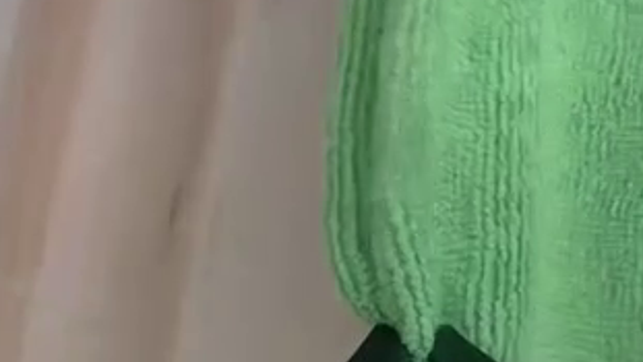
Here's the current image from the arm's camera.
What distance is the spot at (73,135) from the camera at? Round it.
8 inches
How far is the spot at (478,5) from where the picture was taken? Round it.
6 inches
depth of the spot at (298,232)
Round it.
7 inches
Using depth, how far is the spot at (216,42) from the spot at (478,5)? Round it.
3 inches
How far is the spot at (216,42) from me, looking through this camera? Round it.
8 inches
